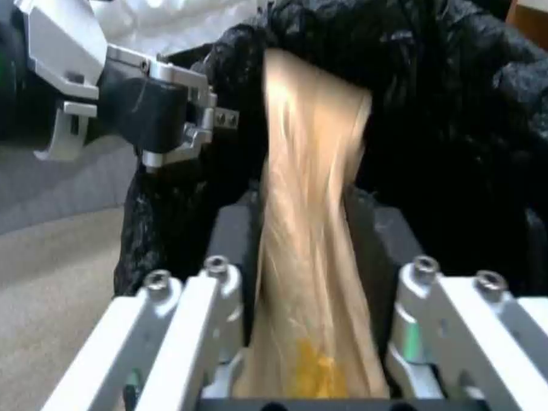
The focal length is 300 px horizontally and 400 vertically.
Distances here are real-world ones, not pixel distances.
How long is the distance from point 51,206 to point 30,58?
2.224 feet

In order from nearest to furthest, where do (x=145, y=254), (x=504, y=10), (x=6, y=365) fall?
(x=145, y=254) < (x=6, y=365) < (x=504, y=10)

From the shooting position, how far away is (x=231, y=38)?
20.4cm

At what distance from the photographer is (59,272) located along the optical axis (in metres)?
0.611

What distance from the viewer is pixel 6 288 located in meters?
0.594

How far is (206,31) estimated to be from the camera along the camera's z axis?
1.748 feet

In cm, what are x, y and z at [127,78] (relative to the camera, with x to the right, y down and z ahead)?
(-7.1, -4.6, 14.3)

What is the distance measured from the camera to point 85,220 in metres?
0.691

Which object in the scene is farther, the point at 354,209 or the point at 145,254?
the point at 145,254

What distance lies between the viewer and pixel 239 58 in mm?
205

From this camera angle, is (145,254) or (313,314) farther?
(145,254)

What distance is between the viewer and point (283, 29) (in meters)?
0.207

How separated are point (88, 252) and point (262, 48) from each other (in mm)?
605

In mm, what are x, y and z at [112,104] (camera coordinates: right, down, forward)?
(-78, -37, 143)

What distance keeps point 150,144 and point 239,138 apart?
0.268 ft

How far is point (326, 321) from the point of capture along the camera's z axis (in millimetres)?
111

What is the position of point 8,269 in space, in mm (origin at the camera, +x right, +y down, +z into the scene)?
(-561, 101, 624)

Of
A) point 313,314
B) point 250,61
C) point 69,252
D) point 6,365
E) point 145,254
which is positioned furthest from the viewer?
point 69,252

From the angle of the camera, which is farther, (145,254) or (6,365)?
(6,365)

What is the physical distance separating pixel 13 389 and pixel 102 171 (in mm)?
332

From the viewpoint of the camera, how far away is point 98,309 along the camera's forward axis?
552 millimetres

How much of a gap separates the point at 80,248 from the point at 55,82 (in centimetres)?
62.5

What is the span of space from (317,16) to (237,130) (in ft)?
0.270
